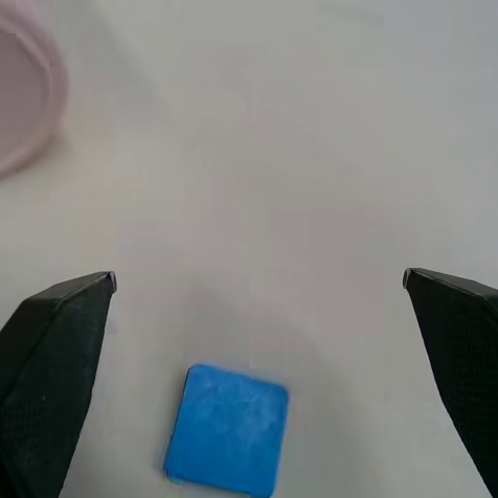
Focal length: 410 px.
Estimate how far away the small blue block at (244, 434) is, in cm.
10.7
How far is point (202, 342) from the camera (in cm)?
12.6
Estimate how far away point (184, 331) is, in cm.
12.6
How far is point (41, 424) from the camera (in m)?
0.064
